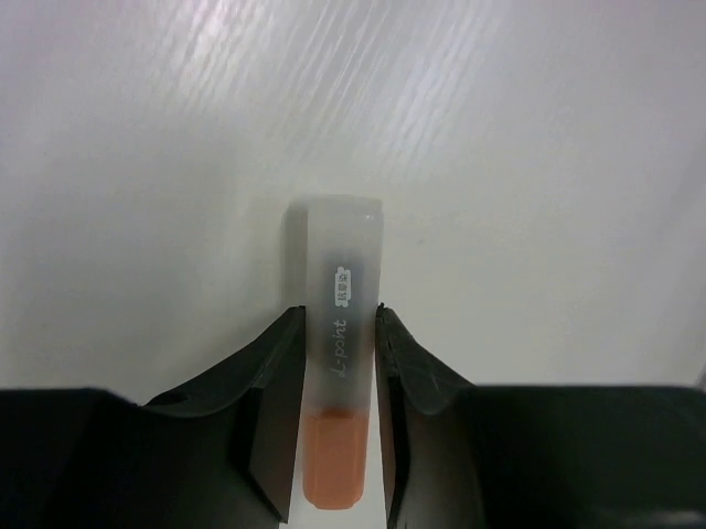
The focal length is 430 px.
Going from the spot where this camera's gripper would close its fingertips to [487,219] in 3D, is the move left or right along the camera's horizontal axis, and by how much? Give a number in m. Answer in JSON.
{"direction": "right", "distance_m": 0.062}

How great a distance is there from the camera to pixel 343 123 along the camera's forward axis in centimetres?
15.0

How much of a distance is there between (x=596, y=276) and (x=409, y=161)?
0.412 feet

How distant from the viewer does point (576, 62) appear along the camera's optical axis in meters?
0.177

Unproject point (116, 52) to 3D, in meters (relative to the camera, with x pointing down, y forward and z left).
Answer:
(-0.060, 0.120, 0.068)

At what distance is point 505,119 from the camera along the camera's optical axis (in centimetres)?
17.3

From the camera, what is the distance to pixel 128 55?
12.1 cm

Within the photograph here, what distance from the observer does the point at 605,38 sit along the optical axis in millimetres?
179

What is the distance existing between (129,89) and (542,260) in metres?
0.179

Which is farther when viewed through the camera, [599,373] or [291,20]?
[599,373]

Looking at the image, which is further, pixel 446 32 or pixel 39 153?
pixel 446 32

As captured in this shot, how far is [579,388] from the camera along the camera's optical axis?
0.111 feet

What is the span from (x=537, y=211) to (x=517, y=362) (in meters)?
0.077

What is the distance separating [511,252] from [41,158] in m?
0.177

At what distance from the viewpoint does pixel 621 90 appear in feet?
0.625

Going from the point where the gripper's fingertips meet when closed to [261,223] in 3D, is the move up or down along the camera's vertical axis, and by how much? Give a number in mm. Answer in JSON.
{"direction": "up", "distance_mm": 33}

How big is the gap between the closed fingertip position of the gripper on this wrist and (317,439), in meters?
0.042

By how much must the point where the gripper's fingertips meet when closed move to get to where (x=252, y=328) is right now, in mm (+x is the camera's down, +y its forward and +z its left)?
(5, 10, 32)

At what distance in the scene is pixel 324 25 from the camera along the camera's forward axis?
0.453 ft

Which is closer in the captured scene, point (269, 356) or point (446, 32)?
point (269, 356)

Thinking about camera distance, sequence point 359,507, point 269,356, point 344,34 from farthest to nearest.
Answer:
point 359,507
point 344,34
point 269,356

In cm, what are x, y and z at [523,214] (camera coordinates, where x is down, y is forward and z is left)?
(-2.2, 19.0, -7.3)

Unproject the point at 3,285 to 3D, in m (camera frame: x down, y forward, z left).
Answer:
(0.006, 0.127, 0.105)

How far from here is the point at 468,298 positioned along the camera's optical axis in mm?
193

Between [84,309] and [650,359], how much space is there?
29.5cm

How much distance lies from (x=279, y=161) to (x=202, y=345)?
0.232ft

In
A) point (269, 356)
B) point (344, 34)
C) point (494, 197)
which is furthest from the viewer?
point (494, 197)
